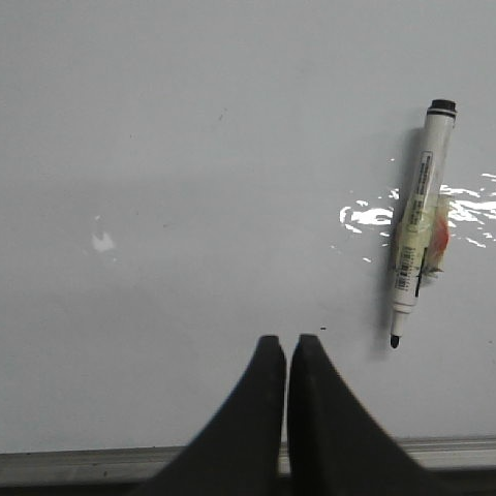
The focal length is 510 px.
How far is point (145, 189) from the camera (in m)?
0.300
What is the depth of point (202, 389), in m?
0.305
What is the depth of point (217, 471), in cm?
6.5
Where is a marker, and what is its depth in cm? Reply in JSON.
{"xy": [416, 224], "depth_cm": 27.2}
